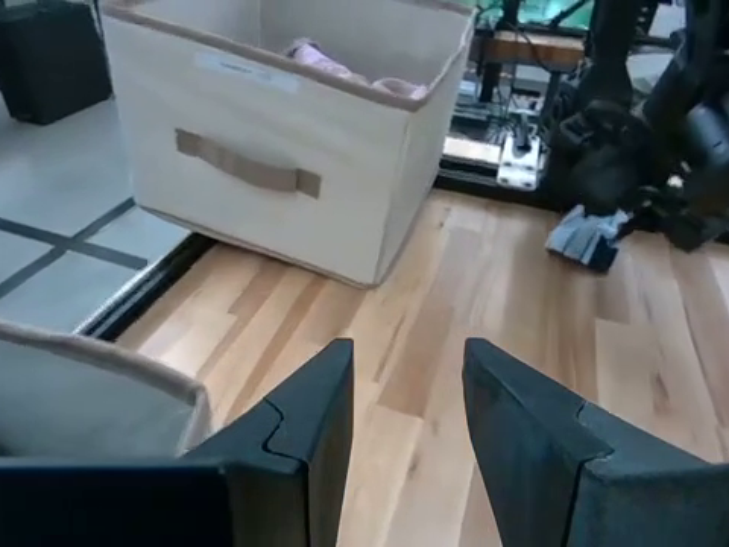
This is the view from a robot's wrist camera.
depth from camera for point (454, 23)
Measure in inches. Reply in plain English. The z-distance from the camera to point (454, 23) is 23in.
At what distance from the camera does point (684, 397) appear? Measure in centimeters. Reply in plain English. Point (684, 397) is at a depth of 41cm.
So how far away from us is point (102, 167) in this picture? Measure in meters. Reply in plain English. The range from the camera to point (102, 167) is 2.64m.
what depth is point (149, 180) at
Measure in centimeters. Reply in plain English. Seen from the camera, point (149, 180) lies at a depth of 52cm.
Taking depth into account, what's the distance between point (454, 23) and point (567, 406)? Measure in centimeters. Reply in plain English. Point (567, 406) lies at a distance from point (454, 23) of about 61cm.
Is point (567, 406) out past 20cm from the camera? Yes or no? no
